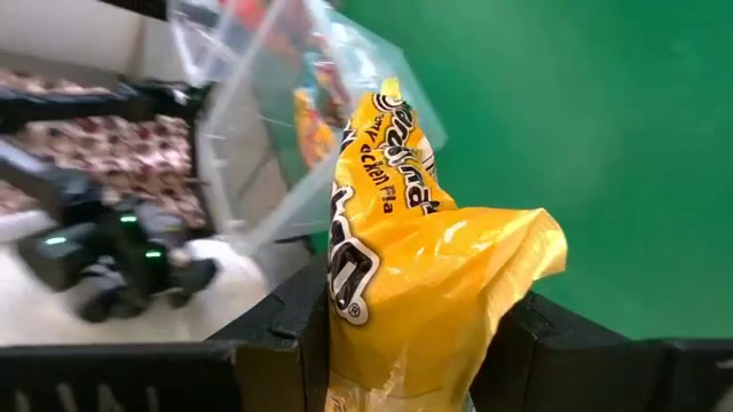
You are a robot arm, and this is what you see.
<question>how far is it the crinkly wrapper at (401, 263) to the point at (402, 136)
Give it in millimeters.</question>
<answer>roughly 47 millimeters</answer>
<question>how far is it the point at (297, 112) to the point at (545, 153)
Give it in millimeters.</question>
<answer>roughly 290 millimeters</answer>
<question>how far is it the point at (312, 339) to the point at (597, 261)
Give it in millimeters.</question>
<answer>roughly 302 millimeters</answer>
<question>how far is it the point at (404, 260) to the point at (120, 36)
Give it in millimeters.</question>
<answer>roughly 3573 millimeters</answer>
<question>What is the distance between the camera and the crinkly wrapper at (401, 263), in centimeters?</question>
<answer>roughly 7.1 centimeters</answer>
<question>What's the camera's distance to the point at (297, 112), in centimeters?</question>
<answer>roughly 46.5 centimeters</answer>
